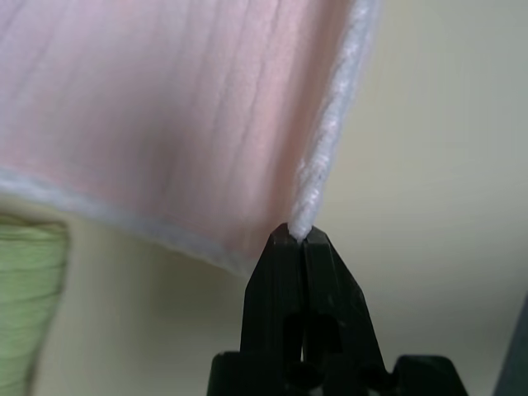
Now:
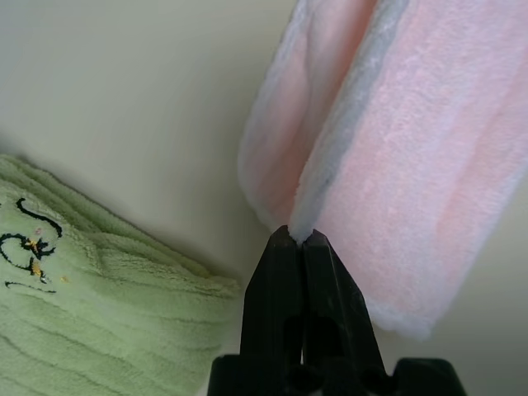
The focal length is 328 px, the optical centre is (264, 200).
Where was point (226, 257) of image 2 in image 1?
[46, 219]
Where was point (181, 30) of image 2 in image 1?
out of view
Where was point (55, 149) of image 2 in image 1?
out of view
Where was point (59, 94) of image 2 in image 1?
out of view
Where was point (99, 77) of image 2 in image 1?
out of view
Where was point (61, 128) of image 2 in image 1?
out of view
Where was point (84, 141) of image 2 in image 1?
out of view
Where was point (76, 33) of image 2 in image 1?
out of view
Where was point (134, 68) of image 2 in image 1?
out of view
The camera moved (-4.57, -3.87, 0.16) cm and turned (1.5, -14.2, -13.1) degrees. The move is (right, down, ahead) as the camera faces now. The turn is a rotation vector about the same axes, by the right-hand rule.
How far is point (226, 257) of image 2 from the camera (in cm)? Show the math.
Match in image 1: (46, 219)
Lens distortion: small
Without the rotation = (46, 219) rotated by (-1.5, 14.2, 13.1) degrees = (148, 189)
Shift in x = 148 − 226 = -78 px
Pixels from centre = 148 − 264 = -116 px
Depth = (focal length × move right − pixels from centre × move ahead) / shift = (328 × (-4.57) − (-116) × 0.16) / (-78) = (-1498.96 − (-18.56)) / (-78) = -1480.4 / (-78) = 19.0 cm
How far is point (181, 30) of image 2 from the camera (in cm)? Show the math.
Match in image 1: out of view, so can't triangulate
Depth ≈ 17.5 cm
